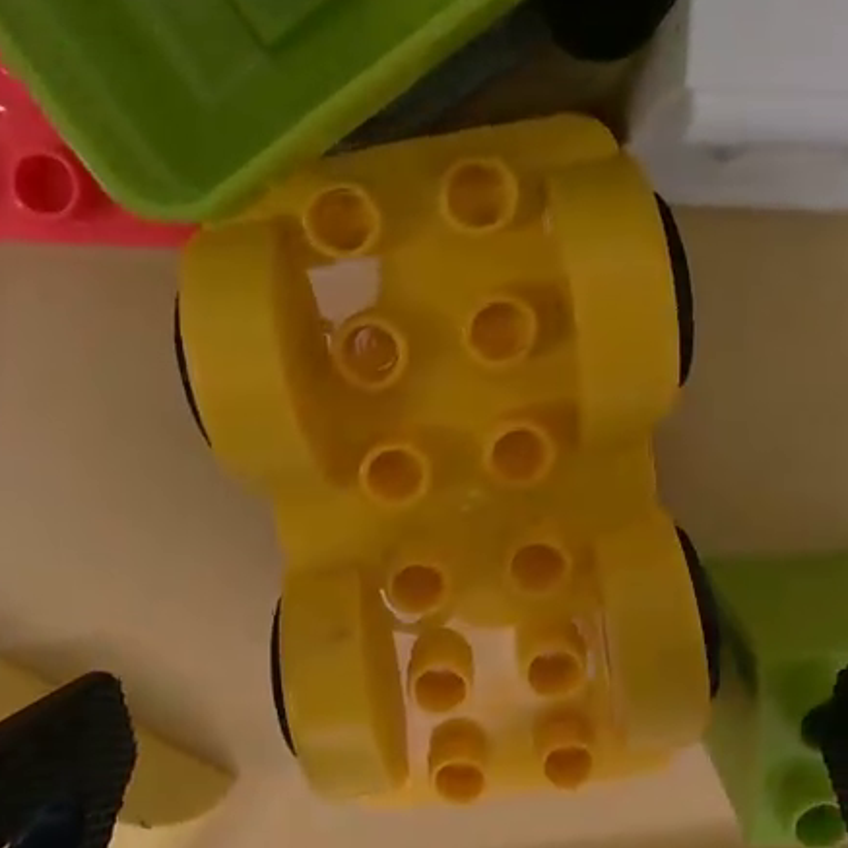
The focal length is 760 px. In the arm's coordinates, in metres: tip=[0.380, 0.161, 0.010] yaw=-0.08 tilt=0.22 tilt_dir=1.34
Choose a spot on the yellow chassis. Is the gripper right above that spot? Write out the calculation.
Yellow chassis: pixel (472, 478)
Going straight down, the gripper lands at: (477, 668)
Gap right in the picture ≈ 0.000 m
Gap up in the picture ≈ 0.028 m
Picture right, in the arm's axes = (cos(yaw), sin(yaw)) = (cos(-0.08), sin(-0.08)) = (0.997, -0.080)
Picture up, in the arm's axes = (-sin(yaw), cos(yaw)) = (0.080, 0.997)
Move = gap right * picture right + gap up * picture up = 0.000 * (0.997, -0.080) + 0.028 * (0.080, 0.997) = (0.002, 0.028) m
Goal = tip + move = (0.380, 0.161) + (0.002, 0.028) = (0.382, 0.189) m
Length of the move = sqrt(0.002^2 + 0.028^2) = 0.028 m
Lined up (within 0.02 m)? 0.028 >= 0.02, so no
